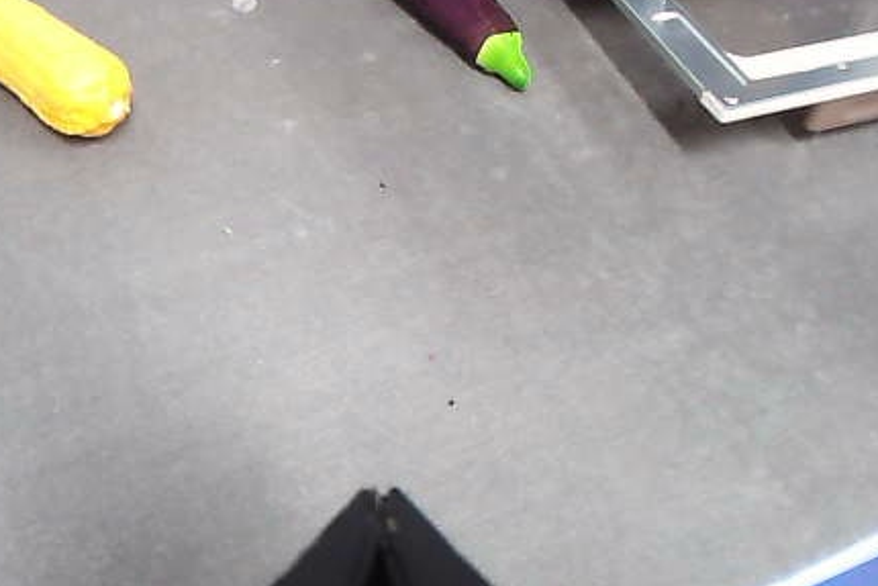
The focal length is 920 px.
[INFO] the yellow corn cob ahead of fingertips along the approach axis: 370 millimeters
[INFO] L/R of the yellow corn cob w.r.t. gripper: left
